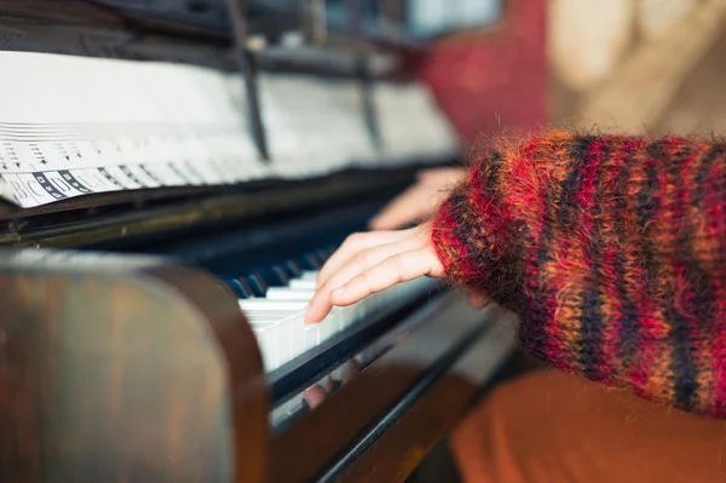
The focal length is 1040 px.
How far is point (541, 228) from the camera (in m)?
1.098
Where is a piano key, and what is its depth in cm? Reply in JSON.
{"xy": [271, 304], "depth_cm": 116.6}
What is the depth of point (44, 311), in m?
0.890
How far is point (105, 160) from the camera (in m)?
1.289
